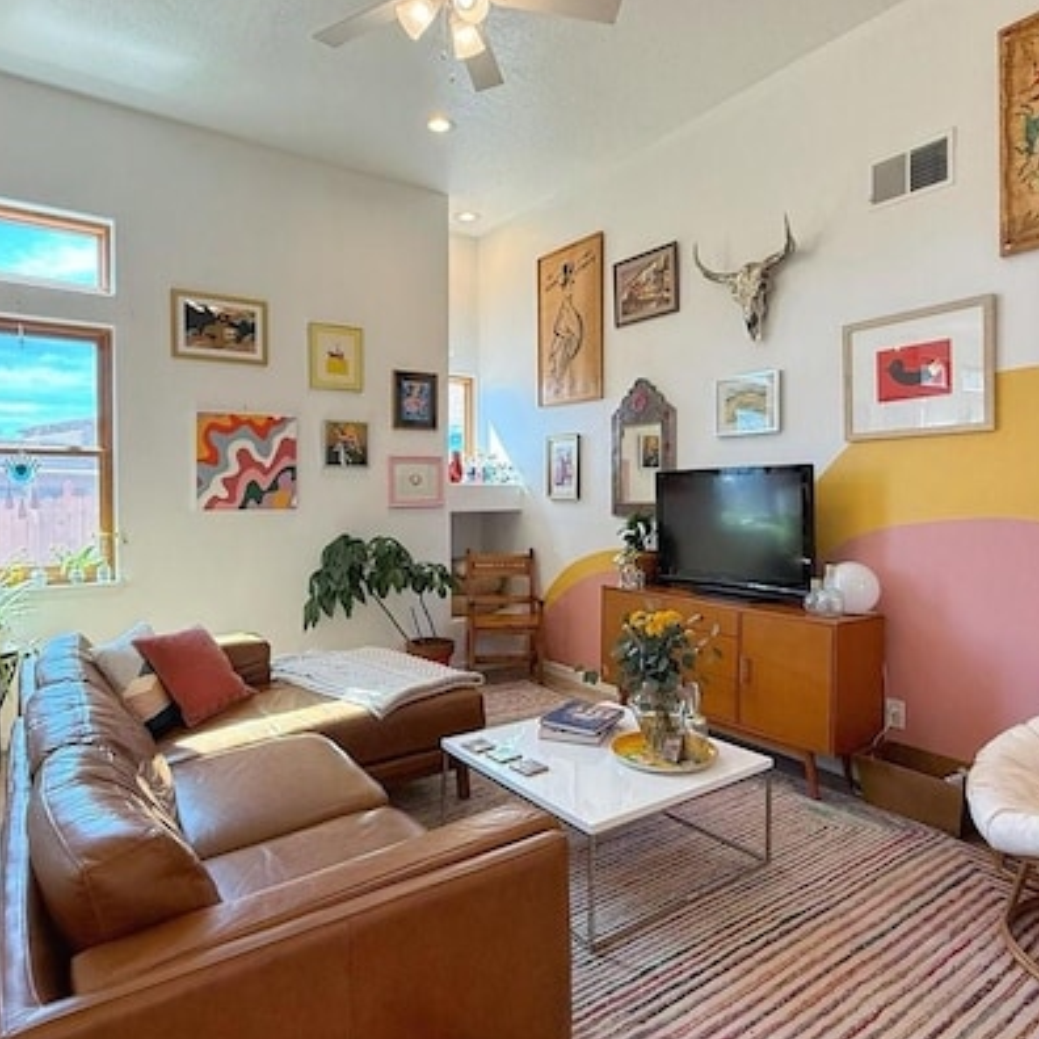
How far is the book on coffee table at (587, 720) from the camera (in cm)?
268.4
